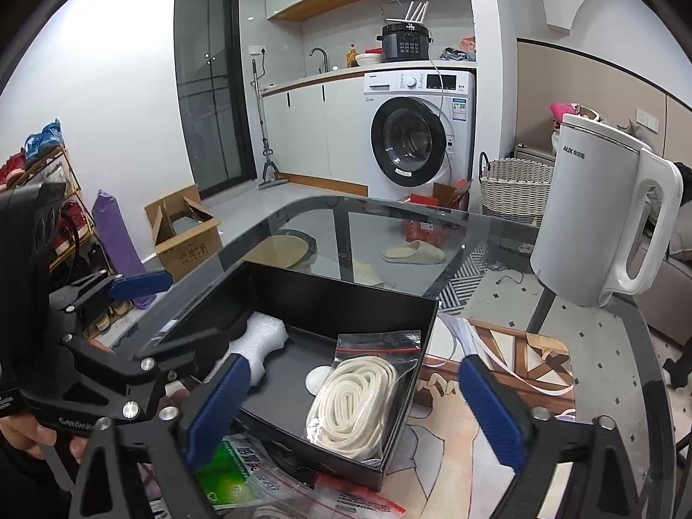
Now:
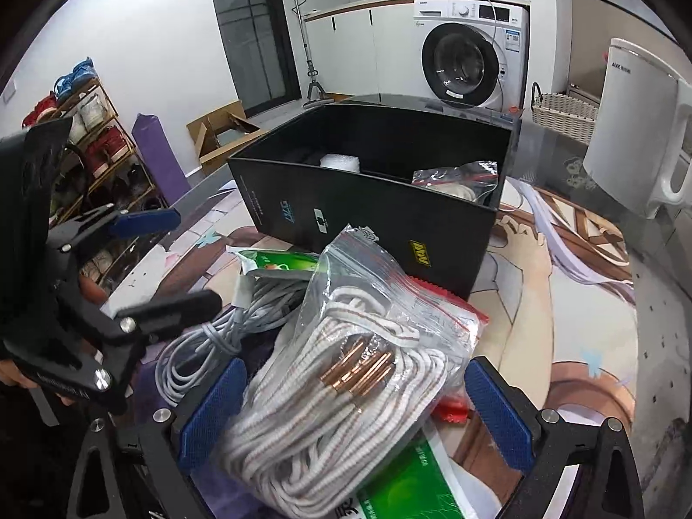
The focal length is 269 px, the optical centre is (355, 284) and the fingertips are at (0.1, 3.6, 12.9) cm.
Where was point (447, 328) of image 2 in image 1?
out of view
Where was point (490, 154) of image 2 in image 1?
[414, 321]
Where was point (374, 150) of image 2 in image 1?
[301, 308]
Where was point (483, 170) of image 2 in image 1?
[407, 341]
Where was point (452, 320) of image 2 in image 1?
out of view
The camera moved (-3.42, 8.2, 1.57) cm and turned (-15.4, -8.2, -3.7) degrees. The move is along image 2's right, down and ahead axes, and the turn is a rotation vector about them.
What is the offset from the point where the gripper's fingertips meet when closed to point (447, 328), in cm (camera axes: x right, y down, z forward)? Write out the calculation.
In image 1: out of view, so can't triangulate
Depth ≈ 11.5 cm
Right of the camera ≈ 4.2 cm
Down from the camera ≈ 2.0 cm
Offset = (right, down, depth) − fingertips = (4.2, 2.0, 11.5) − (0.1, 3.6, 12.9) = (4.1, -1.6, -1.4) cm
Between the fingers? no
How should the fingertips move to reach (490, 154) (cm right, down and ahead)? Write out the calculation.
In image 1: (414, 321)
Lens distortion: too large to triangulate
Depth ≈ 17.2 cm
Right of the camera ≈ 10.5 cm
Down from the camera ≈ -10.1 cm
Offset = (right, down, depth) − fingertips = (10.5, -10.1, 17.2) − (0.1, 3.6, 12.9) = (10.4, -13.7, 4.3) cm
Between the fingers? no
